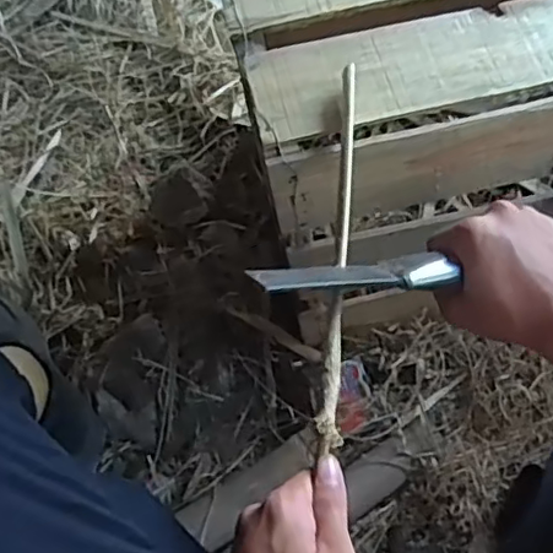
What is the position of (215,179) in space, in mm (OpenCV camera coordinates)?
(-80, -130, 935)

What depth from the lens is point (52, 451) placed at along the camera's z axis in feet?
1.243

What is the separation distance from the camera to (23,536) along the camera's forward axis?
33.4 centimetres

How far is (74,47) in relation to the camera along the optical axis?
1.067 m

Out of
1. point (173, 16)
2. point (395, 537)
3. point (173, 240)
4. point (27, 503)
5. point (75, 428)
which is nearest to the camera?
point (27, 503)

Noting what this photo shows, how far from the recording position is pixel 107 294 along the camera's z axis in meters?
0.905

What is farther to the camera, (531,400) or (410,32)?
(531,400)

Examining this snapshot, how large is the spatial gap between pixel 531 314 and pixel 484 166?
18.0 centimetres

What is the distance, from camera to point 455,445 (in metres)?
0.671

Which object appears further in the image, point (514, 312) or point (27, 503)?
point (514, 312)

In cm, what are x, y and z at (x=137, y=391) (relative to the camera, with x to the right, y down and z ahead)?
(-15.7, 13.2, 81.5)

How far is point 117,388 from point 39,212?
279 mm

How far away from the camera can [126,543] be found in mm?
365

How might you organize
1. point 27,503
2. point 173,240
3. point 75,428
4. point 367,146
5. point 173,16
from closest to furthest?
1. point 27,503
2. point 367,146
3. point 75,428
4. point 173,240
5. point 173,16

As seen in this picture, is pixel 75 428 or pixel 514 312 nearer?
pixel 514 312

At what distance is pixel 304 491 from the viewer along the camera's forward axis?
1.272ft

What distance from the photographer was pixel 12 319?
2.688 ft

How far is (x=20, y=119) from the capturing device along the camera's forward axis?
1030 mm

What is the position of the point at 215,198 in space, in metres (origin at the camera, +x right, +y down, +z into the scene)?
(-0.081, -0.105, 0.938)

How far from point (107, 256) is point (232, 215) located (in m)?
0.172

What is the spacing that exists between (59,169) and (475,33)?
637 millimetres

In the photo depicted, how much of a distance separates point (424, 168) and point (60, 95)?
68.3 centimetres

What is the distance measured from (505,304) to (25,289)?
658 millimetres
